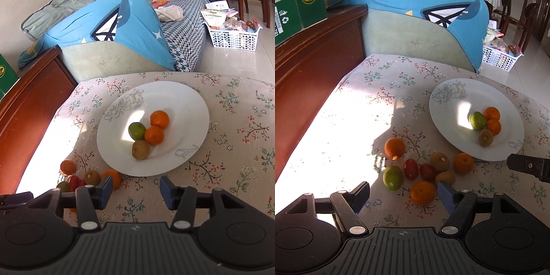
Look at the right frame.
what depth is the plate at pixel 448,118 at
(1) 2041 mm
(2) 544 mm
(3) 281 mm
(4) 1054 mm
3
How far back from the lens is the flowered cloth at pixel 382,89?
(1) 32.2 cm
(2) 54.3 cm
1
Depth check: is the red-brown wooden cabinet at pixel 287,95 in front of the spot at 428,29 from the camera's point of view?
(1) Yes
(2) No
1
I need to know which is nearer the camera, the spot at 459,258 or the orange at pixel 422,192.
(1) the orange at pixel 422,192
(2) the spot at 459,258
2
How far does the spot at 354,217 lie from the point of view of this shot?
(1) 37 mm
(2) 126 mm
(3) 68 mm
3
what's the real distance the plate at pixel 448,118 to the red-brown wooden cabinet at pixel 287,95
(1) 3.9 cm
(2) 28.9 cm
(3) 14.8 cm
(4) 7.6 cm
2
